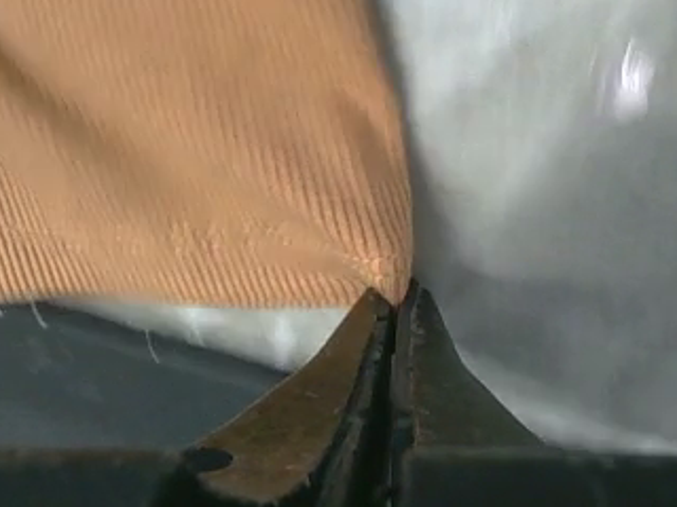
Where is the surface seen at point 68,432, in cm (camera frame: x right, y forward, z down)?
(-6.3, 20.6, 4.2)

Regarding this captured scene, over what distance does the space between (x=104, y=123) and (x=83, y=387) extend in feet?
0.249

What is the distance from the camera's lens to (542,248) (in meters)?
0.136

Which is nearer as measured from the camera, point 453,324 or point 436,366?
point 436,366

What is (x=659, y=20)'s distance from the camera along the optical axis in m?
0.109

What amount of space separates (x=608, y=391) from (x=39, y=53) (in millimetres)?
114

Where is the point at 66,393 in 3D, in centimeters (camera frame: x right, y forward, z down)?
(-6.1, 19.9, 3.2)

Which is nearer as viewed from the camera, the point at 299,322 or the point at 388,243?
the point at 388,243

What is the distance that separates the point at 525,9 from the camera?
11.5 centimetres

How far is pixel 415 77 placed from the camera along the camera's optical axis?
128 millimetres

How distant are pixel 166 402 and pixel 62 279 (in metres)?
0.040

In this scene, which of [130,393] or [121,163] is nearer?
[121,163]

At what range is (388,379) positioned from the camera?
0.102 meters

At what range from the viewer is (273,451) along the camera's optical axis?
0.080 m

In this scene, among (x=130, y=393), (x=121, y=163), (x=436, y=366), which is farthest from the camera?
(x=130, y=393)

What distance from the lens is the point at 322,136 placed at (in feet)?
0.432

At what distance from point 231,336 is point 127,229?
34mm

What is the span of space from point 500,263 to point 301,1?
54 mm

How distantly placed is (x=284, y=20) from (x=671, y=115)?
59 mm

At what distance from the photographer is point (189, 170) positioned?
0.142 m

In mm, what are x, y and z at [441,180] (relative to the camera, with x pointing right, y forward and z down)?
(17, 136, -12)

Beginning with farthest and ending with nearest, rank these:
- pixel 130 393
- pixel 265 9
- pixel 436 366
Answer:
pixel 130 393 → pixel 265 9 → pixel 436 366

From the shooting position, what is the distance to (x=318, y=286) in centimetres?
14.8
